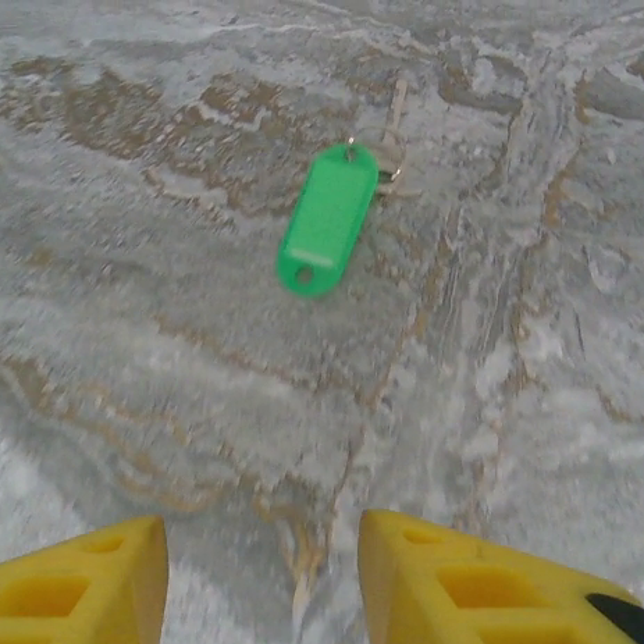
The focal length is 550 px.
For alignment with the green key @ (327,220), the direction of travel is right.
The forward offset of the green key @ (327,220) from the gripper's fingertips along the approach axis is 9.4cm.
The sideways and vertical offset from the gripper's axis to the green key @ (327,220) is 2.0cm right and 3.3cm up.
